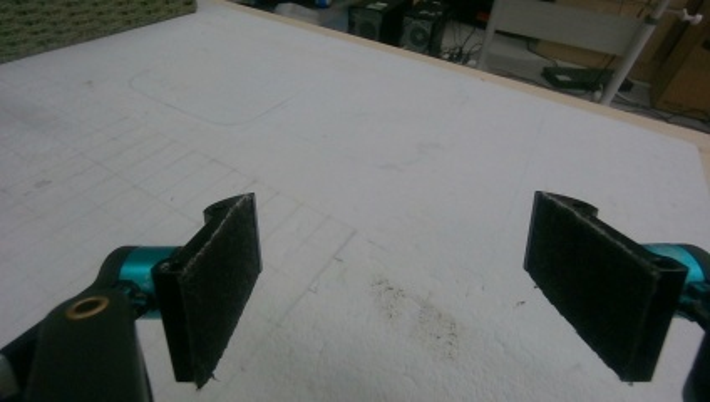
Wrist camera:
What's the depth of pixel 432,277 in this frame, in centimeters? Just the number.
19.5
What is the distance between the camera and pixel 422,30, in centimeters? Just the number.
160.8
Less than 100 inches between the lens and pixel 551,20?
Yes
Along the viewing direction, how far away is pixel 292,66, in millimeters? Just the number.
380
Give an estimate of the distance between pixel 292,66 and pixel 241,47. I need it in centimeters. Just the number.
7.6
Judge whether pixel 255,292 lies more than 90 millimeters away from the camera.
Yes
